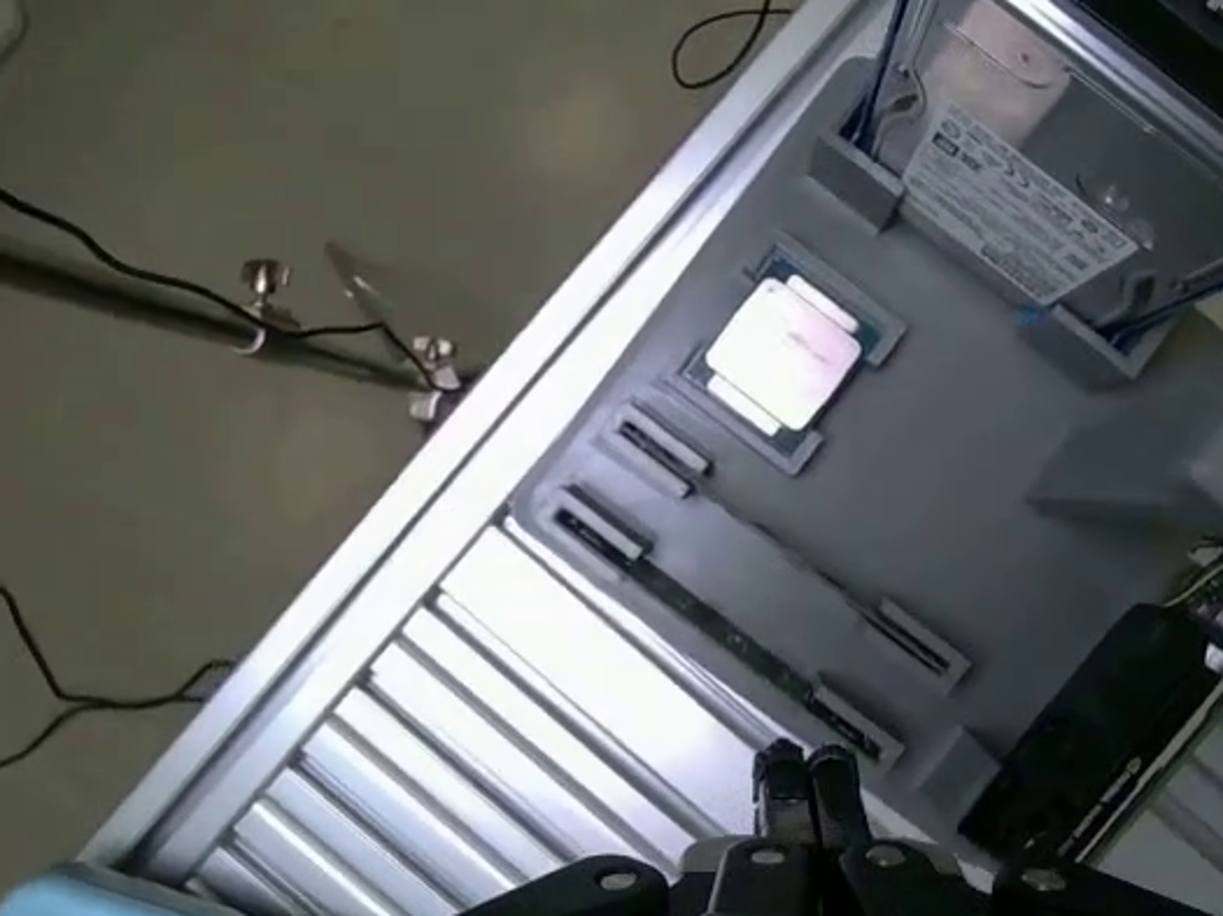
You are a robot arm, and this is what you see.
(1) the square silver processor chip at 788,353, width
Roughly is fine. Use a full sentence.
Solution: The square silver processor chip at 788,353 has a width of 4 cm.
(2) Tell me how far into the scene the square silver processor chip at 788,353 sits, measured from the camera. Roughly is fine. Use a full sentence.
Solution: The distance from the camera to the square silver processor chip at 788,353 is 31 cm.
